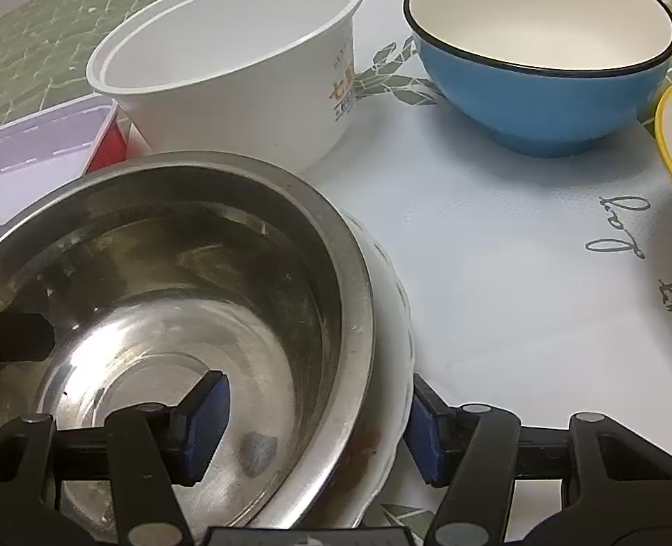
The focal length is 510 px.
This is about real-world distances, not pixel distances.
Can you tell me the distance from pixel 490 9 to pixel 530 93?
102mm

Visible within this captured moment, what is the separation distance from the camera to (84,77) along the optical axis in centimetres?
41.1

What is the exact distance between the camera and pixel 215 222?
17.3 cm

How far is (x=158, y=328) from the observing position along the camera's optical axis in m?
0.181

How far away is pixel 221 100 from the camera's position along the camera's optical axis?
7.93 inches

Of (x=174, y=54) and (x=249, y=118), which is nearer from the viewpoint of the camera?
(x=249, y=118)

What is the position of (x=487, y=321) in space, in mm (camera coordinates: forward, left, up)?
(183, -55, -18)

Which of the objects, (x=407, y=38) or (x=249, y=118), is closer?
(x=249, y=118)

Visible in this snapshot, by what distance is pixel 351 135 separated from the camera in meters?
0.273

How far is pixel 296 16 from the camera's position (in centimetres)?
27.2

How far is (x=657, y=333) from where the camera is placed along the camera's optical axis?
0.537ft

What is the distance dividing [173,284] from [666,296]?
18.9cm

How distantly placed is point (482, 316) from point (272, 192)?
0.289 feet

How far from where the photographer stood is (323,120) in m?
0.242

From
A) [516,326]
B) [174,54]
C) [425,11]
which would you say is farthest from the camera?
[174,54]

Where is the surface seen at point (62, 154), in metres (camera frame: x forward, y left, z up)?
(0.318, 0.189, 0.082)

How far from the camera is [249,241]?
168 mm

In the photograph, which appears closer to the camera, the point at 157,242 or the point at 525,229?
the point at 157,242

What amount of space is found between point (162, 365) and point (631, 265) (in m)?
0.184

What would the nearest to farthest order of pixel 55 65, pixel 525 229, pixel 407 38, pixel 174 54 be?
pixel 525 229 → pixel 174 54 → pixel 407 38 → pixel 55 65

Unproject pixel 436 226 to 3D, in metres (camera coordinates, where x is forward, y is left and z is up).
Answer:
(0.219, -0.043, 0.019)

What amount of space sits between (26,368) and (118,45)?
0.189 m

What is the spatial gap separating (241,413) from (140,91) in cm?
13.5
